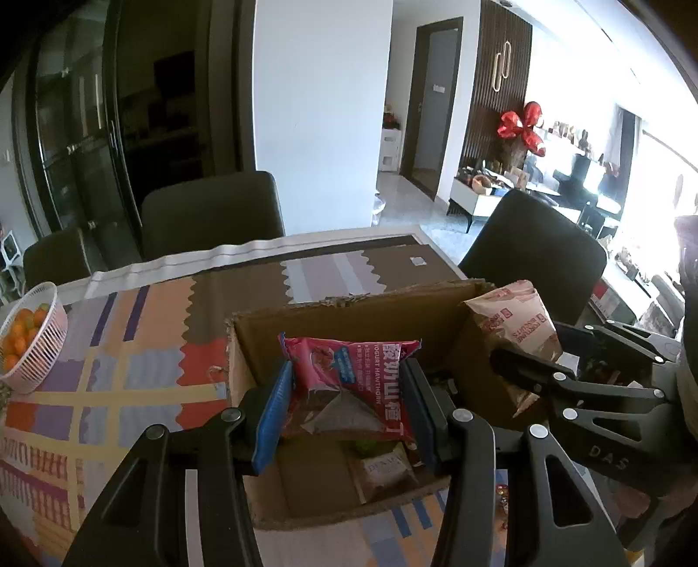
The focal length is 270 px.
1. What's the distance to the open cardboard box at (331, 314) from the camera position?
Roughly 8.1 inches.
2. Is it pixel (409, 303) or the bag at (518, 322) that's farther from the camera?
Pixel (409, 303) sits farther back.
3. How far away does pixel (283, 501) sit from the point where this was shot?
Looks like 7.2 inches.
4. How far does the camera sit from the red yogurt hawthorn snack packet at (349, 384)?
It's about 4.4 inches away.
